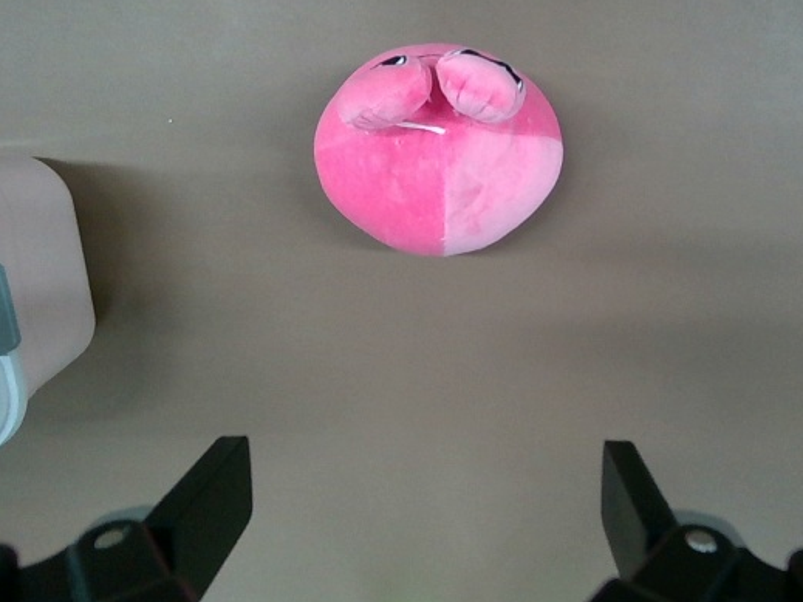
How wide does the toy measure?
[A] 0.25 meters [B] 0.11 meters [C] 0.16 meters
C
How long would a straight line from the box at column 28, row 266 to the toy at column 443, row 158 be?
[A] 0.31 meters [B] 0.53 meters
A
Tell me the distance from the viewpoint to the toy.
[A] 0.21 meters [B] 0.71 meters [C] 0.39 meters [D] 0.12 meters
C
